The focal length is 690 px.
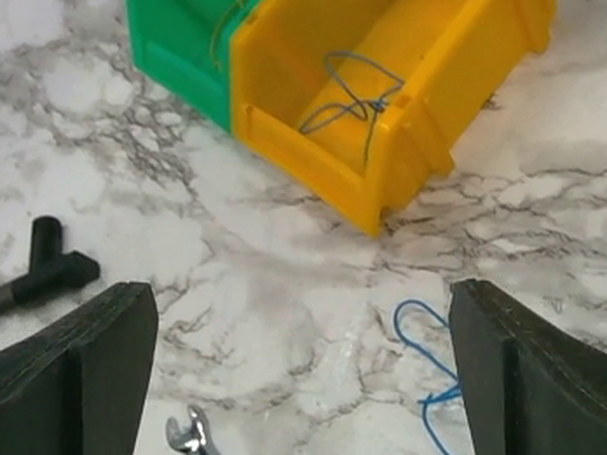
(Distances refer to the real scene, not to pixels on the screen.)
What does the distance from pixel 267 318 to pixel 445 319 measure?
10.5 centimetres

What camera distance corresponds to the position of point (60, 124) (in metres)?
0.55

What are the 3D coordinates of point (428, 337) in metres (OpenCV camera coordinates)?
(0.064, 0.056, 0.349)

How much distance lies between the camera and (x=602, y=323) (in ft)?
1.02

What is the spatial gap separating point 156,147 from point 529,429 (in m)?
0.43

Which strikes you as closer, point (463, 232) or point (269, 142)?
point (463, 232)

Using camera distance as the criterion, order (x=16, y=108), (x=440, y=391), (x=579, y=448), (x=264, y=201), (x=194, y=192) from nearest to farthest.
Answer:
(x=579, y=448) < (x=440, y=391) < (x=264, y=201) < (x=194, y=192) < (x=16, y=108)

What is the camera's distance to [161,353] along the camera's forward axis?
0.42 m

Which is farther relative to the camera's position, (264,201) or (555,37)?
(264,201)

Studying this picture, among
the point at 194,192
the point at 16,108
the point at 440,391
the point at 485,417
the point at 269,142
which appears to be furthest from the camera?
the point at 16,108

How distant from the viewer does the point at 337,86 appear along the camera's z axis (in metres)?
0.43

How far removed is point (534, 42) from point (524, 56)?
0.040ft

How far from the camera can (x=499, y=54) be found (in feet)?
1.16

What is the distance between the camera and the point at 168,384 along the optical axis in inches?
16.17

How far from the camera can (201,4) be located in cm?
48.7

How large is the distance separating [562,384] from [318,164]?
0.943ft

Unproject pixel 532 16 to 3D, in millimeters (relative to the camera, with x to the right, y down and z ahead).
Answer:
(119, -109, 347)

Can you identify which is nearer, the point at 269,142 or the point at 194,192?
the point at 269,142

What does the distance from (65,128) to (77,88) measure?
3.8 cm

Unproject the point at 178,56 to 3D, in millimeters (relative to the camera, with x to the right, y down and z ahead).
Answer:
(-82, -112, 449)

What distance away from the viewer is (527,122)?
1.204 feet

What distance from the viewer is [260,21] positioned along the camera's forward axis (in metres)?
0.38
